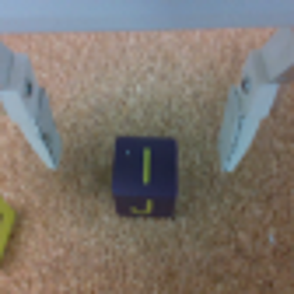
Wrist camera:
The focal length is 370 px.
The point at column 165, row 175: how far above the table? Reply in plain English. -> Its height is 3.9cm.
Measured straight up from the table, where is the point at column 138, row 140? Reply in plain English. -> It's 4.1cm up.
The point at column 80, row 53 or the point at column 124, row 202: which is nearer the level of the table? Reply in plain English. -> It's the point at column 80, row 53.
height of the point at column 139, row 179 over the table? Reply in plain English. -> Its height is 3.9cm.
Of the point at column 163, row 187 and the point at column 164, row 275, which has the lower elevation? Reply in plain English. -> It's the point at column 164, row 275.
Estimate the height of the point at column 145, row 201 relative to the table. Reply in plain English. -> It's 2.9cm up.
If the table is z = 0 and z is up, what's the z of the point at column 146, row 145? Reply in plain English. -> Its height is 4.0cm.
